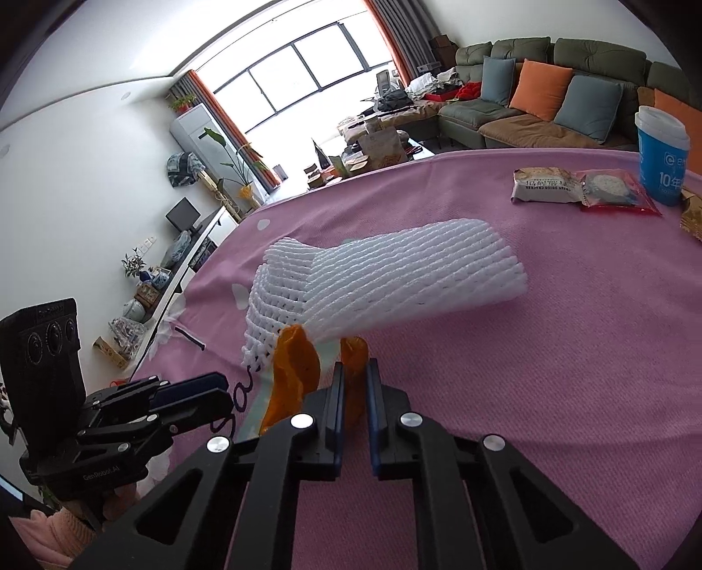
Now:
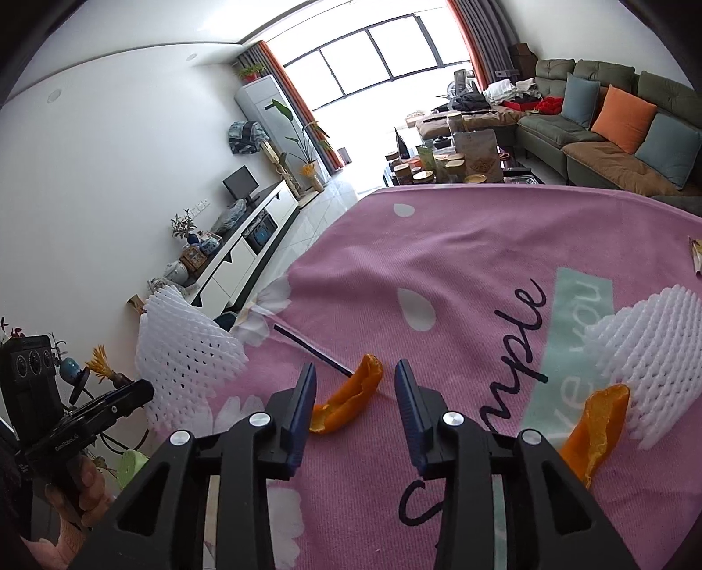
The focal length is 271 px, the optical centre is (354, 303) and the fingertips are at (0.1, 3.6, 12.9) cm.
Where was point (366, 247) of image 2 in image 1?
[230, 260]
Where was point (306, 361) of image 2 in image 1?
[186, 345]
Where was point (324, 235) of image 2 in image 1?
[212, 256]
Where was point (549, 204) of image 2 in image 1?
[365, 188]
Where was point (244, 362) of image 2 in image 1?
[154, 354]
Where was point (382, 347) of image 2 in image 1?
[220, 326]
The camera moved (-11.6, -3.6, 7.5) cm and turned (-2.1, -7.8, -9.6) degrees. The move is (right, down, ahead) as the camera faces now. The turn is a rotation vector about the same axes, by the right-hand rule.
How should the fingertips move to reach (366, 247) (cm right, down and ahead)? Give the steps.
Match in image 1: (230, 260)
Lens distortion: too large to triangulate
Depth by eye ~ 26.8 cm
Right of the camera = (x - centre x) * depth / focal length = (366 - 354) * 26.8 / 271 = 1.2 cm
Down from the camera = (y - centre y) * depth / focal length = (247 - 303) * 26.8 / 271 = -5.5 cm
Offset = (right, down, depth) - fingertips = (1.2, -5.5, 26.8) - (0.1, 3.6, 12.9) = (1.1, -9.1, 13.9) cm
Would closing now pinch that exact spot? no
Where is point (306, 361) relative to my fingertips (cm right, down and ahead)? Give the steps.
Match in image 1: (186, 345)
Lens distortion: too large to triangulate
Depth by eye ~ 19.9 cm
Right of the camera ~ -3.6 cm
Down from the camera ~ 4.4 cm
Offset = (right, down, depth) - fingertips = (-3.6, 4.4, 19.9) - (0.1, 3.6, 12.9) = (-3.7, 0.8, 7.0) cm
Would closing now pinch that exact spot? no
